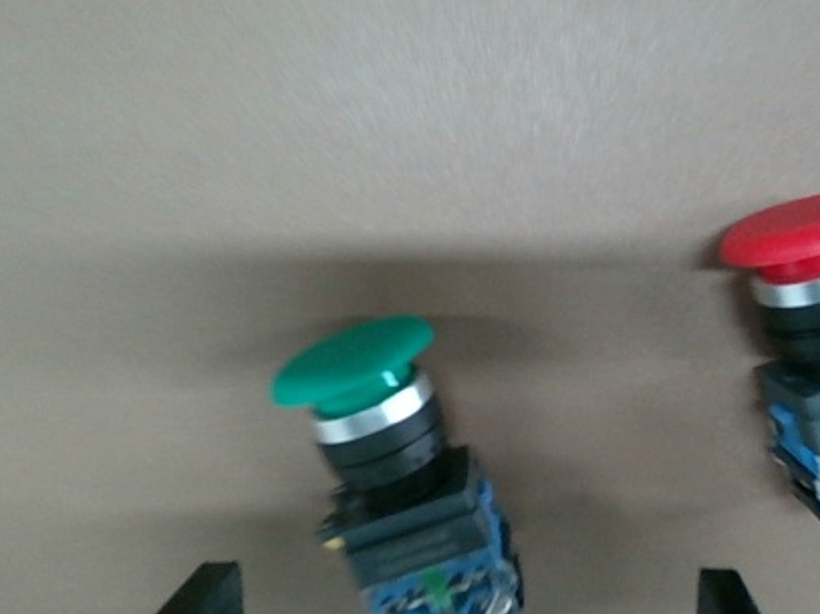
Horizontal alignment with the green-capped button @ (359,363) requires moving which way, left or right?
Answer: left
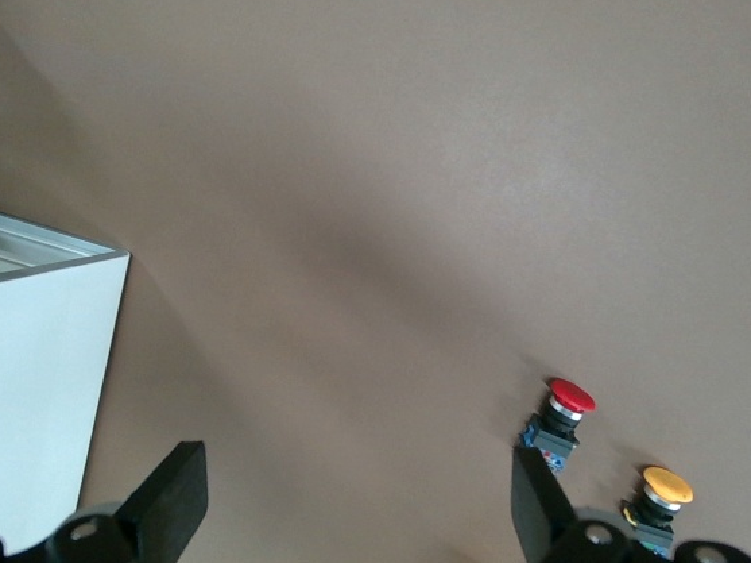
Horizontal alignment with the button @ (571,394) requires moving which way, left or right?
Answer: right
